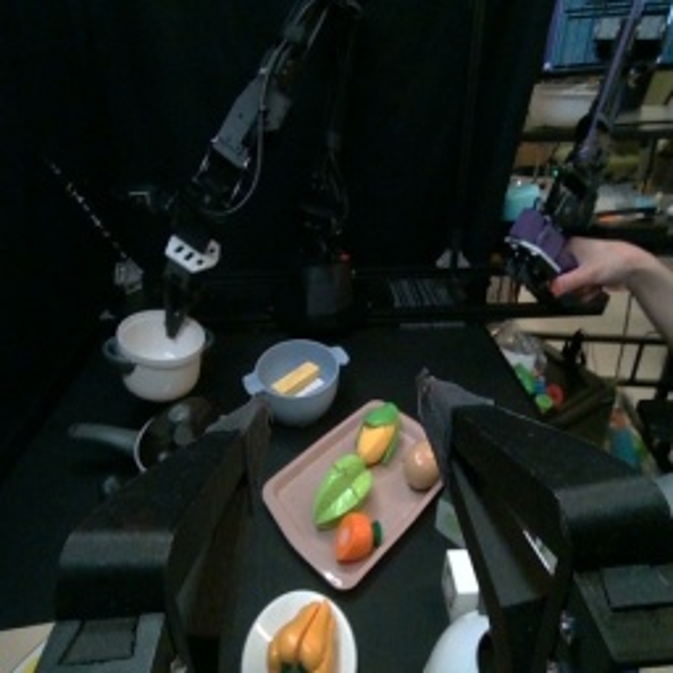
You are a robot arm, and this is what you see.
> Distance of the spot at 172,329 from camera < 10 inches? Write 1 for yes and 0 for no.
0
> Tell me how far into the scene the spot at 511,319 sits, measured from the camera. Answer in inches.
31.3 inches.
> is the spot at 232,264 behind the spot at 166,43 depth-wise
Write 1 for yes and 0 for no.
1
